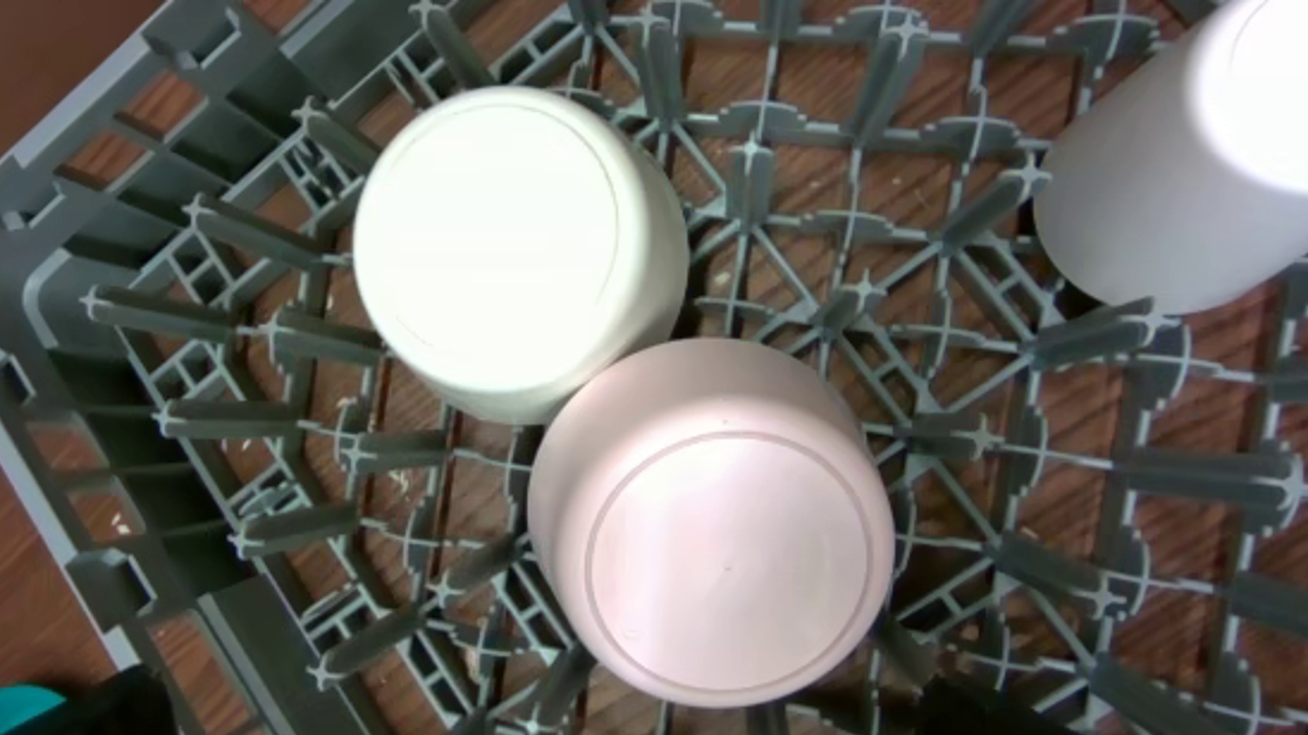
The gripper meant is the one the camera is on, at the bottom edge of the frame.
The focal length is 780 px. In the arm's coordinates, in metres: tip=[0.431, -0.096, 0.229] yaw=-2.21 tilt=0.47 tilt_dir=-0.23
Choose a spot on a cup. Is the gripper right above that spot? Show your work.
Cup: pixel (710, 521)
Spot straight below the gripper: (634, 549)
Gap right in the image ~ 0.021 m
Gap up in the image ~ 0.008 m
Image right, in the arm's axes = (cos(yaw), sin(yaw)) = (cos(-2.21), sin(-2.21)) = (-0.597, -0.803)
Image up, in the arm's axes = (-sin(yaw), cos(yaw)) = (0.803, -0.597)
Move = gap right * image right + gap up * image up = 0.021 * (-0.597, -0.803) + 0.008 * (0.803, -0.597) = (-0.006, -0.022) m
New position = tip + move = (0.431, -0.096) + (-0.006, -0.022) = (0.425, -0.118) m
Length of the move = sqrt((-0.006)**2 + (-0.022)**2) = 0.023 m
Lined up (within 0.02 m)? 0.023 >= 0.02, so no
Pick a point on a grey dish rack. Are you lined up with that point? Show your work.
Grey dish rack: pixel (144, 318)
Spot straight below the gripper: (634, 549)
Gap right in the image ~ -0.191 m
Gap up in the image ~ 0.076 m
Image right, in the arm's axes = (cos(yaw), sin(yaw)) = (cos(-2.21), sin(-2.21)) = (-0.597, -0.803)
Image up, in the arm's axes = (-sin(yaw), cos(yaw)) = (0.803, -0.597)
Move = gap right * image right + gap up * image up = -0.191 * (-0.597, -0.803) + 0.076 * (0.803, -0.597) = (0.175, 0.108) m
New position = tip + move = (0.431, -0.096) + (0.175, 0.108) = (0.606, 0.012) m
Length of the move = sqrt(0.175**2 + 0.108**2) = 0.206 m
Lined up (within 0.02 m)? 0.206 >= 0.02, so no
